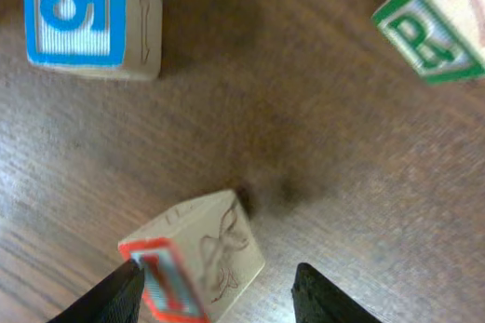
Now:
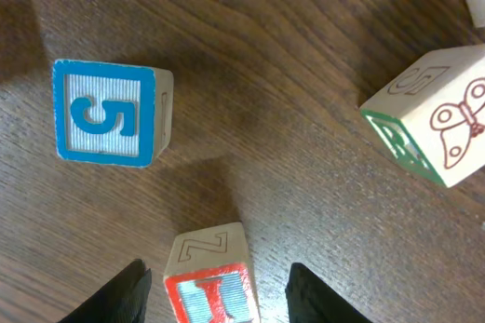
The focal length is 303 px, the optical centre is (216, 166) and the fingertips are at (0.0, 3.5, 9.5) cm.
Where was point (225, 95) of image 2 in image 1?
[217, 17]
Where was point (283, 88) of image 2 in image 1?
[280, 4]
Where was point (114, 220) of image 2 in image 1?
[103, 167]
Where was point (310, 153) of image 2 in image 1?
[316, 78]
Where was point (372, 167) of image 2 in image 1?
[393, 91]
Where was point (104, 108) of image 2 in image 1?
[75, 2]
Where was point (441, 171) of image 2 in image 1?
[481, 49]
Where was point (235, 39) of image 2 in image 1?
out of view
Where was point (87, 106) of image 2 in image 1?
[58, 1]
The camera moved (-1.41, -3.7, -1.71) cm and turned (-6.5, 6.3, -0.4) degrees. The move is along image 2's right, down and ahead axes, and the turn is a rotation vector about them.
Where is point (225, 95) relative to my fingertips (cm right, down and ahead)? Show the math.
In image 1: (217, 17)
Lens distortion: small
With the camera's turn undone = (217, 17) rotated by (6.5, -6.3, 0.4) degrees = (184, -30)
Shift in y = -30 - 95 = -125 px
Pixels from centre = -30 - 166 = -196 px
Depth = (focal length × move down - pixels from centre × move ahead) / shift = (303 × (-3.7) - (-196) × (-1.71)) / (-125) = (-1121.1 - 335.16) / (-125) = -1456.26 / (-125) = 11.7 cm
Right of the camera = (x - centre x) × depth / focal length = (225 - 216) × 11.7 / 303 = 0.3 cm
Down from the camera = (y - centre y) × depth / focal length = (95 - 166) × 11.7 / 303 = -2.7 cm
From the fingertips = (right, down, depth) - fingertips = (0.3, -2.7, 11.7) - (0.0, 3.5, 9.5) = (0.3, -6.2, 2.2) cm
Between the fingers? no
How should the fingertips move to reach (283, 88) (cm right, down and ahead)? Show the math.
In image 1: (280, 4)
Lens distortion: small
With the camera's turn undone = (280, 4) rotated by (6.5, -6.3, 0.4) degrees = (250, -39)
Shift in y = -39 - 88 = -127 px
Pixels from centre = -39 - 166 = -205 px
Depth = (focal length × move down - pixels from centre × move ahead) / shift = (303 × (-3.7) - (-205) × (-1.71)) / (-127) = (-1121.1 - 350.55) / (-127) = -1471.65 / (-127) = 11.6 cm
Right of the camera = (x - centre x) × depth / focal length = (283 - 216) × 11.6 / 303 = 2.6 cm
Down from the camera = (y - centre y) × depth / focal length = (88 - 166) × 11.6 / 303 = -3.0 cm
From the fingertips = (right, down, depth) - fingertips = (2.6, -3.0, 11.6) - (0.0, 3.5, 9.5) = (2.6, -6.5, 2.1) cm
Between the fingers? no
